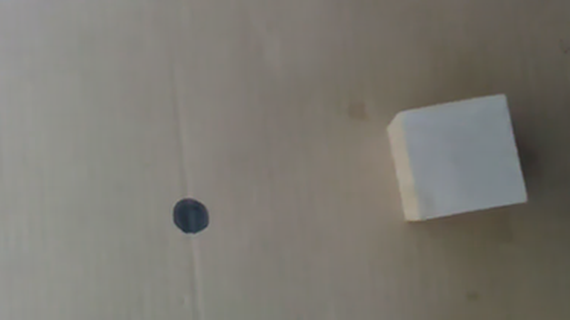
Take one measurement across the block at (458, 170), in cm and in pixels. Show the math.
Actual span ≈ 5.8 cm
Endpoints: (446, 104), (466, 211)
Apparent span = sqrt((466 - 446)^2 + (211 - 104)^2) = 109 px
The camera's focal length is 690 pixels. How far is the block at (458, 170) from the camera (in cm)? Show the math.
Depth = focal length * actual span / apparent span = 690 * 5.8 / 109 = 36.7 cm
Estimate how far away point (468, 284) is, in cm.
42.3
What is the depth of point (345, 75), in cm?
43.6
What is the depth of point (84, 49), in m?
0.439
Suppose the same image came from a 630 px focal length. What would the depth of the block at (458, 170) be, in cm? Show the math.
Depth = focal length * actual span / apparent span = 630 * 5.8 / 109 = 33.5 cm
